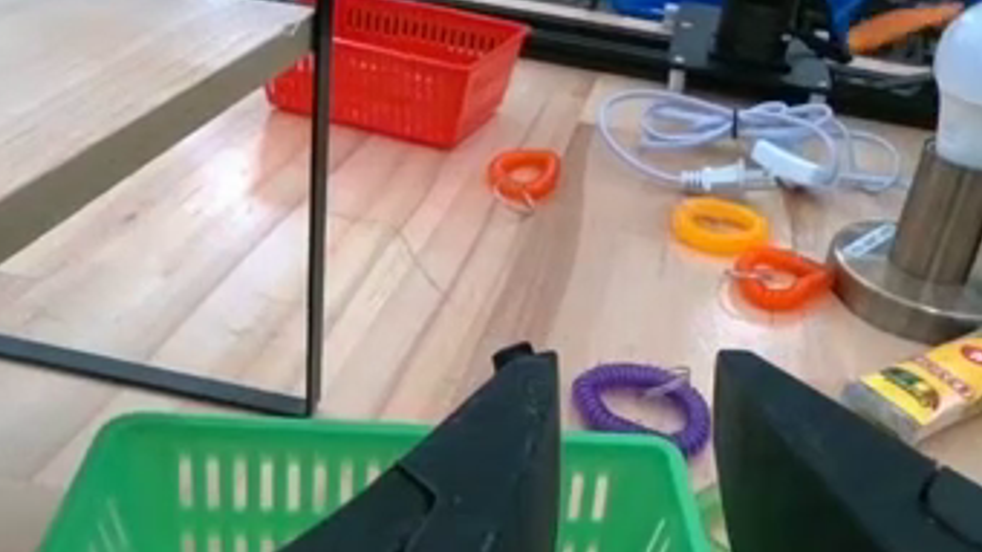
What is the forward (approach-axis) distance from the jaw tips to the green basket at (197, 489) (cm)? Roughly is fine.
Approximately 12 cm.
does the gripper need to shift right to line up with the yellow printed packet
Reply YES or NO.
YES.
Across and up/down, how far is the green basket from where the TCP is pointing (cm)? Roughly is fine.
Left by 11 cm, then down by 9 cm.
Forward distance along the approach axis, fingertips to the yellow printed packet (cm)? Roughly is fine.
Approximately 25 cm.
